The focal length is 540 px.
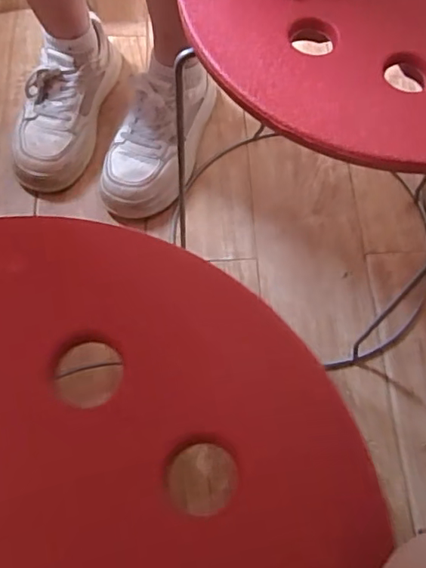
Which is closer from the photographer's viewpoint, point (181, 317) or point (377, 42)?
point (181, 317)

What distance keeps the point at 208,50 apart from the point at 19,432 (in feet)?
0.800

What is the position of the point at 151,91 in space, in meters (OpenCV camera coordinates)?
(-0.077, -0.244, 0.669)

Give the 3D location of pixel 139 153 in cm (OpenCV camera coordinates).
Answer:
(-9.6, -17.3, 70.3)

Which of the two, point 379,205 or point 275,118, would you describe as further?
point 379,205

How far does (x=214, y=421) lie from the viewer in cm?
23.9

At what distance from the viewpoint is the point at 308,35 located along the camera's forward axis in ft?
1.185

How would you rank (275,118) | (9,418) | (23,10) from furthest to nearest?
(23,10) > (275,118) > (9,418)

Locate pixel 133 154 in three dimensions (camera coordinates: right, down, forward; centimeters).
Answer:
(-10.3, -17.2, 70.4)

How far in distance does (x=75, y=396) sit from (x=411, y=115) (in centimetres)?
24.6

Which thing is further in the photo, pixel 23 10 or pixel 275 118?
pixel 23 10

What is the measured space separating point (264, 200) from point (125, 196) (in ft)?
0.645

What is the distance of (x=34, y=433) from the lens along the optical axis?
0.234m

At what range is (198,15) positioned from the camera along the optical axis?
1.119ft

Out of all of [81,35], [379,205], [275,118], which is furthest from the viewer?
[379,205]

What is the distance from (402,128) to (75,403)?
23.6 cm

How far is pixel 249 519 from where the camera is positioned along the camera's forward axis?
22.4cm

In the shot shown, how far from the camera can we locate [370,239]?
2.437ft

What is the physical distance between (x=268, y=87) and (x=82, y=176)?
0.501m

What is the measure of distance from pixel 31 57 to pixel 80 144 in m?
0.237

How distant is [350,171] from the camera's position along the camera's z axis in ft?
2.547

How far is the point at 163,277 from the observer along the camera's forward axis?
26.2cm

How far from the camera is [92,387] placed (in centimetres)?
24.3
